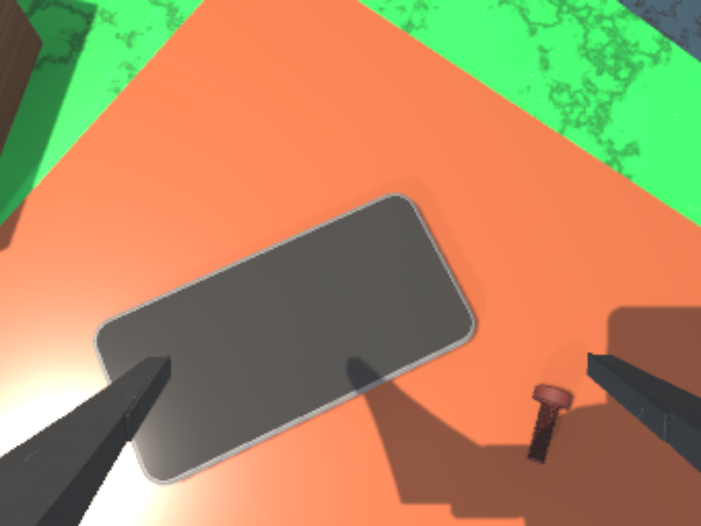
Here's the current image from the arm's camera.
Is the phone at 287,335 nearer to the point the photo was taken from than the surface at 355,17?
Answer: Yes
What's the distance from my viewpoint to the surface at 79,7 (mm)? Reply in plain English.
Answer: Along the camera's viewing axis, the surface at 79,7 is 333mm out.
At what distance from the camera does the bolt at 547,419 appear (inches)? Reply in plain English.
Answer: From the lens, the bolt at 547,419 is about 11.6in away.
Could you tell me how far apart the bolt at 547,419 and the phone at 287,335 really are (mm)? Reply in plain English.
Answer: The estimated distance from the phone at 287,335 to the bolt at 547,419 is 112mm.
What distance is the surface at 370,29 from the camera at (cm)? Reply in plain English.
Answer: The surface at 370,29 is at a depth of 34.2cm.
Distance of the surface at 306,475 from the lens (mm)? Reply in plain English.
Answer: The camera sees the surface at 306,475 at a depth of 291mm.
